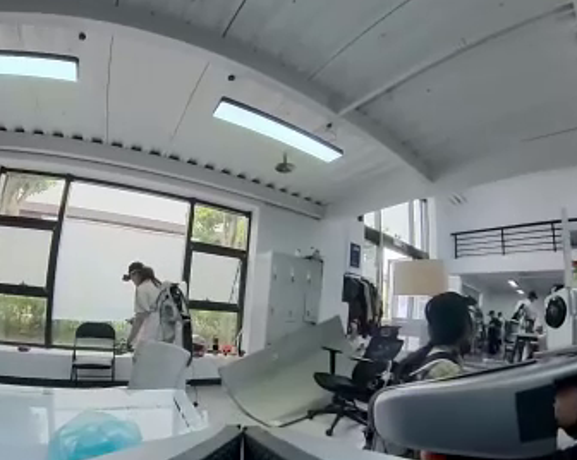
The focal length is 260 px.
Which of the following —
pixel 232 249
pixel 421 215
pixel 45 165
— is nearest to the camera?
pixel 45 165

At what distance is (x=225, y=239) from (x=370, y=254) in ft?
10.45

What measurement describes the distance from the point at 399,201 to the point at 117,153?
357.0 cm

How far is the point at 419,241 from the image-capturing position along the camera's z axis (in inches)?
268.02

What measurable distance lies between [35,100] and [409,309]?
6363mm

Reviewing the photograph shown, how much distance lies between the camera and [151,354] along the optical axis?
1240 mm

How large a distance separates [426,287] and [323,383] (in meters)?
3.13

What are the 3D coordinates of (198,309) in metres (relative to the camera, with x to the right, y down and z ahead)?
(-1.243, 1.081, 3.317)

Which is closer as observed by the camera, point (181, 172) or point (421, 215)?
point (181, 172)

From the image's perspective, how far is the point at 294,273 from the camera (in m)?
3.50

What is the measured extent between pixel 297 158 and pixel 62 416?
321.1cm

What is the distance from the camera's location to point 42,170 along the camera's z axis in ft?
7.95

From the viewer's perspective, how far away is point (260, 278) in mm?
3439

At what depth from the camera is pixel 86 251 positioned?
8.586 ft

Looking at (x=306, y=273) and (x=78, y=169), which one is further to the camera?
(x=306, y=273)

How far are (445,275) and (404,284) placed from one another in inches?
30.63

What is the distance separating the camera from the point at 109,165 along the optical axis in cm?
274.1

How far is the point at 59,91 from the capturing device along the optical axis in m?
1.78

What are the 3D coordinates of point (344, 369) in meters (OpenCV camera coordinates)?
(0.746, 1.676, 2.896)

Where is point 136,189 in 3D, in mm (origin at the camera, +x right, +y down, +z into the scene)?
(-1974, -624, 3156)

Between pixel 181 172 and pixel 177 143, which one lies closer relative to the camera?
pixel 177 143

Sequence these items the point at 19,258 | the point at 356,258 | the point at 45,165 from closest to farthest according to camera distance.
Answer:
the point at 19,258 < the point at 45,165 < the point at 356,258

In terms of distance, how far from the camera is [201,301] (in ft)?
11.03
